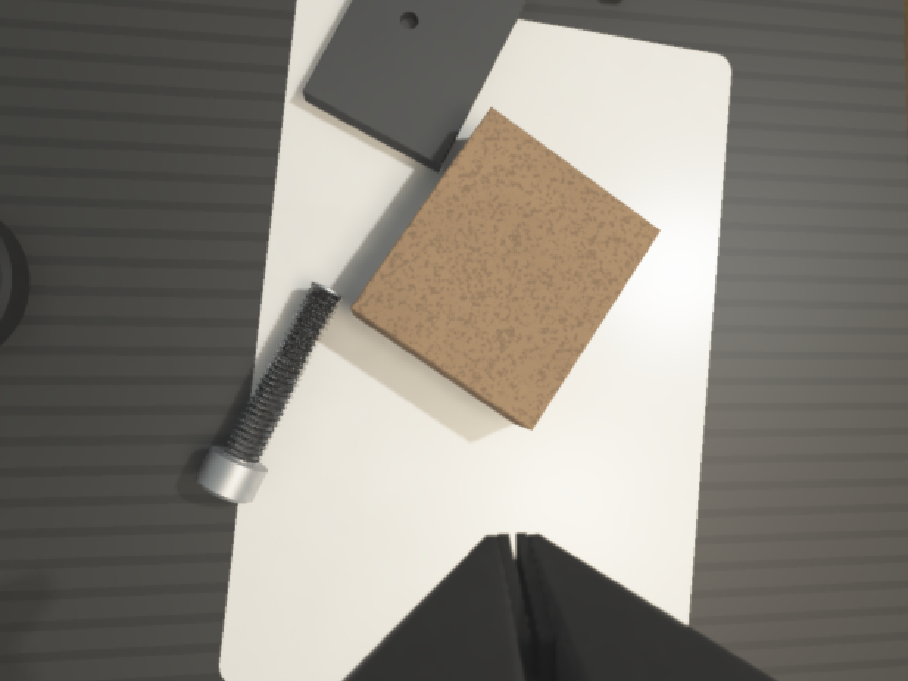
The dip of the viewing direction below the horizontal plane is 83°.
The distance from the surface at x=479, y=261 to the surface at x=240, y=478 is 16.0 cm.
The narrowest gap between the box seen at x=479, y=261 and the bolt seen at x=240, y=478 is 0.7 cm.
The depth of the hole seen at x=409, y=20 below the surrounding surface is 0.7 cm.
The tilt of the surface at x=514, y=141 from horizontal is 0°.
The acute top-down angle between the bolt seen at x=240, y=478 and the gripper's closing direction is 63°.
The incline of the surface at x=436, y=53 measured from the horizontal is 0°.
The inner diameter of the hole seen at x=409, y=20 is 1.0 cm.
